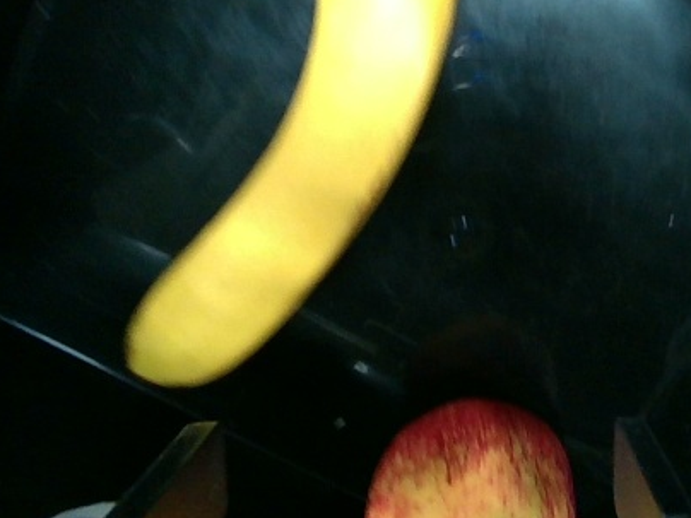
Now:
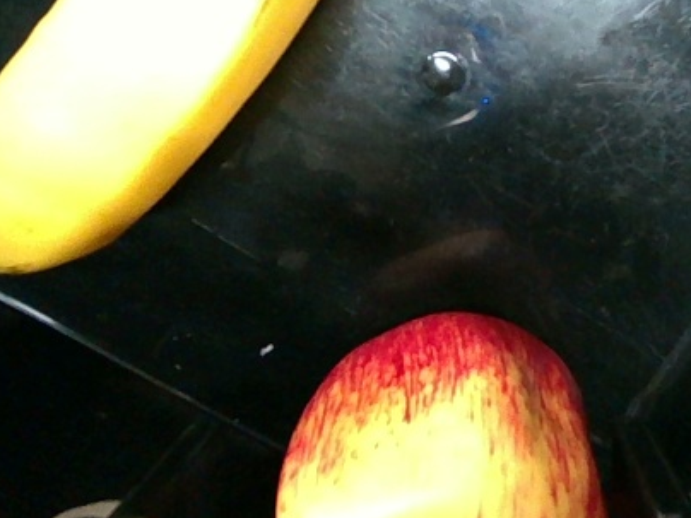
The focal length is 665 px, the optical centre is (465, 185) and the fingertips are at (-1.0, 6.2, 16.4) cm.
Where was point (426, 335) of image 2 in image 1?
[457, 419]
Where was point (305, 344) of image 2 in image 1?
[367, 417]
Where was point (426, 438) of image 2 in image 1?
[462, 496]
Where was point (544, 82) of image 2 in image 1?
[532, 238]
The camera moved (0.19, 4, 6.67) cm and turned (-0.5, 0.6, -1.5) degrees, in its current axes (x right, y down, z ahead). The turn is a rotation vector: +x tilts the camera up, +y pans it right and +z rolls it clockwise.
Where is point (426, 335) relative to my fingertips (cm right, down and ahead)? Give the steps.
In image 1: (457, 419)
Lens distortion: small
With the camera's turn undone = (457, 419) rotated by (0.5, -0.6, 1.5) degrees = (444, 412)
Disparity in y = 412 - 335 = 77 px
Pixels from centre = 412 - 185 = 227 px
Depth = (focal length * move down - pixels from centre * move ahead) / disparity = (665 * 4 - 227 * 6.67) / 77 = (2660 - 1514.09) / 77 = 1145.91 / 77 = 14.9 cm
Right of the camera = (x - centre x) * depth / focal length = (426 - 465) * 14.9 / 665 = -0.9 cm
Down from the camera = (y - centre y) * depth / focal length = (335 - 185) * 14.9 / 665 = 3.4 cm
From the fingertips = (right, down, depth) - fingertips = (-0.9, 3.4, 14.9) - (-1.0, 6.2, 16.4) = (0.1, -2.8, -1.5) cm
Between the fingers? no
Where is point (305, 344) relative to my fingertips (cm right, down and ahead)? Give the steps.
In image 1: (367, 417)
Lens distortion: small
With the camera's turn undone = (367, 417) rotated by (0.5, -0.6, 1.5) degrees = (354, 408)
Disparity in y = 408 - 344 = 64 px
Pixels from centre = 408 - 185 = 223 px
Depth = (focal length * move down - pixels from centre * move ahead) / disparity = (665 * 4 - 223 * 6.67) / 64 = (2660 - 1487.41) / 64 = 1172.59 / 64 = 18.3 cm
Right of the camera = (x - centre x) * depth / focal length = (305 - 465) * 18.3 / 665 = -4.4 cm
Down from the camera = (y - centre y) * depth / focal length = (344 - 185) * 18.3 / 665 = 4.4 cm
From the fingertips = (right, down, depth) - fingertips = (-4.4, 4.4, 18.3) - (-1.0, 6.2, 16.4) = (-3.4, -1.8, 1.9) cm
Between the fingers? no
